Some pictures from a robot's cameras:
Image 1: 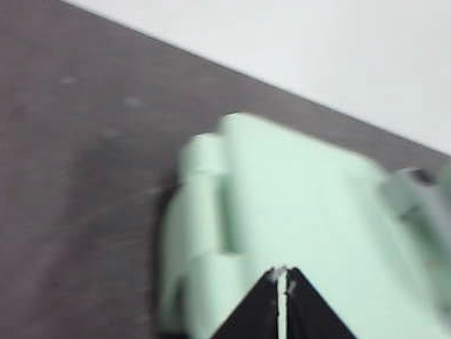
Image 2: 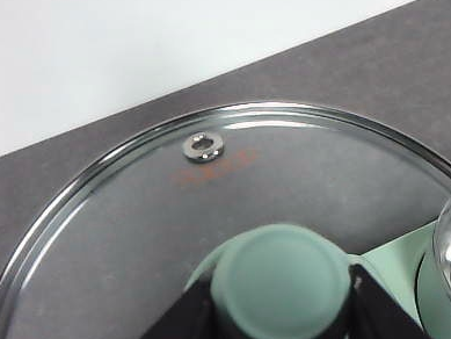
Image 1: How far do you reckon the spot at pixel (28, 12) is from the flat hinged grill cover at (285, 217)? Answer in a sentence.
The distance is about 429 millimeters.

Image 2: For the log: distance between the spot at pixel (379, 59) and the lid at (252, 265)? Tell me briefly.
Straight line: 605 millimeters.

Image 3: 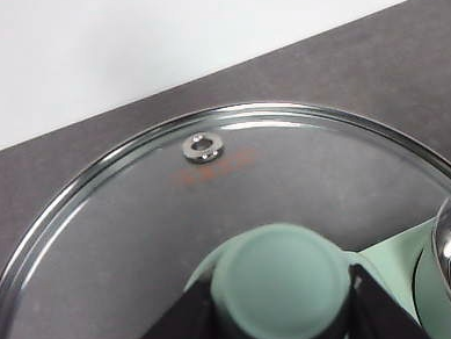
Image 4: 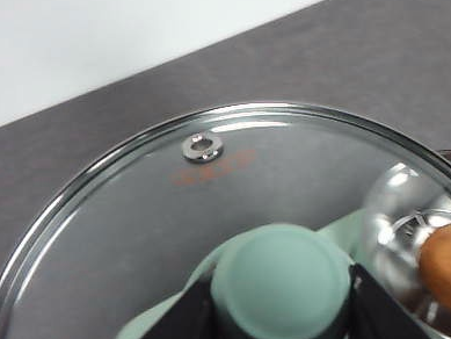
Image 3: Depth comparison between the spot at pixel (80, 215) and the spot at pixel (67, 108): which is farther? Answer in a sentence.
I think the spot at pixel (67, 108).

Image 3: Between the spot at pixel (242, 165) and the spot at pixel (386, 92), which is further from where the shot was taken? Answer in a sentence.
The spot at pixel (386, 92) sits farther back.

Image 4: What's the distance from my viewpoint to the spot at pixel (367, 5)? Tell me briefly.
707 millimeters from the camera.

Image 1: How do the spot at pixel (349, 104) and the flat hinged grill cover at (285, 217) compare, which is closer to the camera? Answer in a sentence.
It's the flat hinged grill cover at (285, 217).

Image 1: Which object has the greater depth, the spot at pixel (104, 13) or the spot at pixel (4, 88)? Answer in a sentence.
It's the spot at pixel (104, 13).

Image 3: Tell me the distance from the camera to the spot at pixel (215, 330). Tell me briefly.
Maybe 111 millimeters.

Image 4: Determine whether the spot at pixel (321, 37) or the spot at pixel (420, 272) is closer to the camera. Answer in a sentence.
The nearer one is the spot at pixel (420, 272).

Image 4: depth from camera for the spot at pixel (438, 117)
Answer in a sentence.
It's 593 millimeters away.

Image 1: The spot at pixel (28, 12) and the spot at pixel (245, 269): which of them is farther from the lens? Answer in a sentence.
The spot at pixel (28, 12) is farther.

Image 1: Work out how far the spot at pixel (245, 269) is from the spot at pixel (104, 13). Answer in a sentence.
I'd say 508 millimeters.

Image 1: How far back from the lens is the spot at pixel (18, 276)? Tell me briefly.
Estimated at 330 millimeters.

